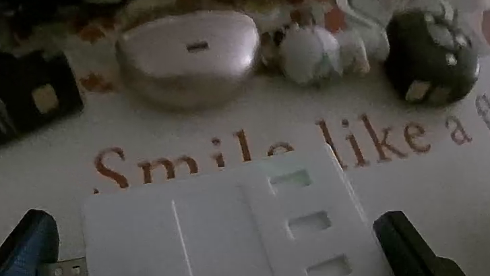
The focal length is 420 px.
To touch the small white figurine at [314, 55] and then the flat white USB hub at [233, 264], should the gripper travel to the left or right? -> left
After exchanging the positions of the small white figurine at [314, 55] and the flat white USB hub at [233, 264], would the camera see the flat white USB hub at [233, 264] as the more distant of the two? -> yes
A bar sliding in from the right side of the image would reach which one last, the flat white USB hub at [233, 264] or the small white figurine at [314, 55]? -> the flat white USB hub
